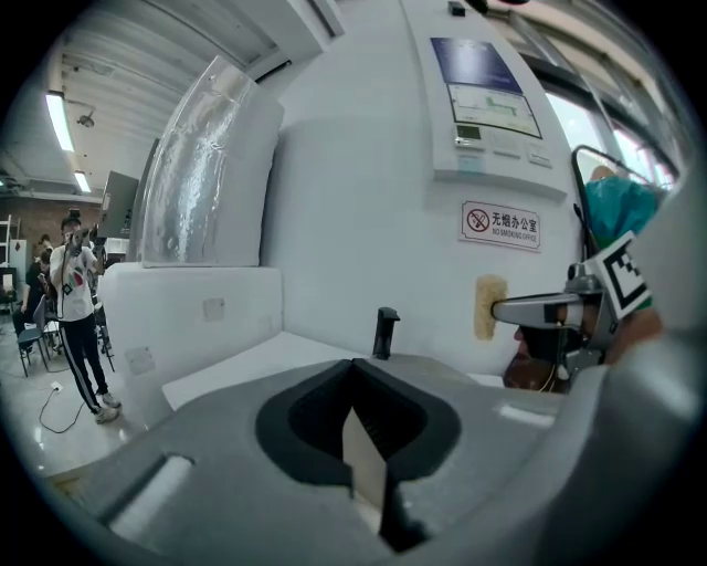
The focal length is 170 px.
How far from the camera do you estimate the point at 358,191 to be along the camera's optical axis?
48.6 cm

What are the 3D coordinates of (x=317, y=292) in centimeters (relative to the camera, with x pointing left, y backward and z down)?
(11.1, -54.1, 4.5)

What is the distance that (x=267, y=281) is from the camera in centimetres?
52.0

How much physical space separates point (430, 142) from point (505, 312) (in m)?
0.528

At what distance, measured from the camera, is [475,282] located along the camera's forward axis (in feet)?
1.275

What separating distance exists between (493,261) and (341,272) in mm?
436

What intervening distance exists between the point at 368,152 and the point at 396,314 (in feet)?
1.673

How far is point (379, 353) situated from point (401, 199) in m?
0.410

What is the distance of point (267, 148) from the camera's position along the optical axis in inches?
19.06

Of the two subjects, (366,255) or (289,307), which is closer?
(366,255)

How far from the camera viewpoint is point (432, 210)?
42.0 cm

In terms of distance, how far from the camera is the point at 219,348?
1.159ft

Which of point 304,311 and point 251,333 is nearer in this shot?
point 251,333

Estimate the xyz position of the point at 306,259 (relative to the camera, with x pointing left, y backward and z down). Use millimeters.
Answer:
(152, -550, -66)

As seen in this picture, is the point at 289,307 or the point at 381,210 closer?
the point at 381,210

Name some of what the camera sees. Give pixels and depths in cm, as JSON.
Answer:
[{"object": "black tap", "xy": [384, 331], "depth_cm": 35.9}, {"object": "sponge", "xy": [486, 307], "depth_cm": 17.4}]

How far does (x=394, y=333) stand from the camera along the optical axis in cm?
46.4

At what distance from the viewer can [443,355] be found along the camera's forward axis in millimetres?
419
